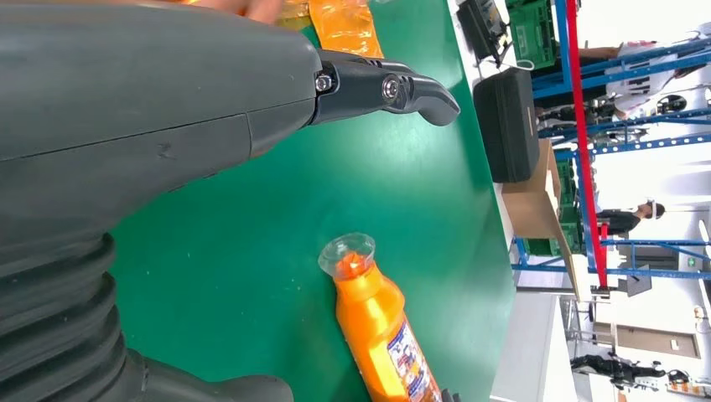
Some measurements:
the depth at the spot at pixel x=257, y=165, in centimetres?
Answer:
34.1
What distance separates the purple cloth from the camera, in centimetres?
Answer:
Not in frame
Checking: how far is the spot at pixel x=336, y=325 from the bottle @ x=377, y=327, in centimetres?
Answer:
5.2
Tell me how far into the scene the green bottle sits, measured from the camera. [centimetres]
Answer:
Not found
